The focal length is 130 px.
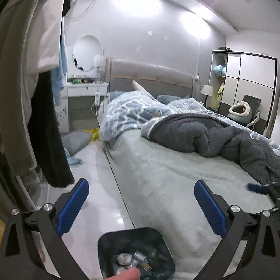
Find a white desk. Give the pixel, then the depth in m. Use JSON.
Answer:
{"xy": [85, 88], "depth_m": 1.380}

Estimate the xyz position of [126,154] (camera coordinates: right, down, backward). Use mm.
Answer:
(-72, 79, -706)

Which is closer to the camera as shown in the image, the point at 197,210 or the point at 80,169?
the point at 197,210

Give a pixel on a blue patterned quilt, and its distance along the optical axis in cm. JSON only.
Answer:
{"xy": [132, 112], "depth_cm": 86.9}

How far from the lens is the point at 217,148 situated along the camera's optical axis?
1.850 feet

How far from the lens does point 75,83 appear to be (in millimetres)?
1393

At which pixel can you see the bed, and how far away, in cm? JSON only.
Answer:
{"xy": [174, 183], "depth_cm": 41.6}

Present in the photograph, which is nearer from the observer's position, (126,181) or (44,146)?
(44,146)

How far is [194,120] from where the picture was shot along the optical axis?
25.94 inches

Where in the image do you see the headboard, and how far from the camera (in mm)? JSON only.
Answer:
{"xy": [150, 75], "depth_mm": 1768}

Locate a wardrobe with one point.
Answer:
[247,79]

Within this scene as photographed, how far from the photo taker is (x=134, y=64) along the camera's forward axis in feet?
5.426

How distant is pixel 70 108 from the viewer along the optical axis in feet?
5.248

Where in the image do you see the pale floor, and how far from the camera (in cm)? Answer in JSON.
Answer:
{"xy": [98, 194], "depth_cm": 84.7}

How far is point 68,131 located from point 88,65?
93.7cm

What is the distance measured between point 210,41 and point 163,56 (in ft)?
4.608

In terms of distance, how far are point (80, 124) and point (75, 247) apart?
5.303 ft

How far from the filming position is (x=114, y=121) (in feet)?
2.953

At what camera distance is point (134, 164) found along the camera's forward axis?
1.971 feet

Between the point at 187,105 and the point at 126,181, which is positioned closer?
the point at 126,181

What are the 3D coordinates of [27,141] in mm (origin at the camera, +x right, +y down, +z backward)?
(-342, 3, -293)

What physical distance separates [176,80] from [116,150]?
1704mm

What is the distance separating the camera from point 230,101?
6.766 ft
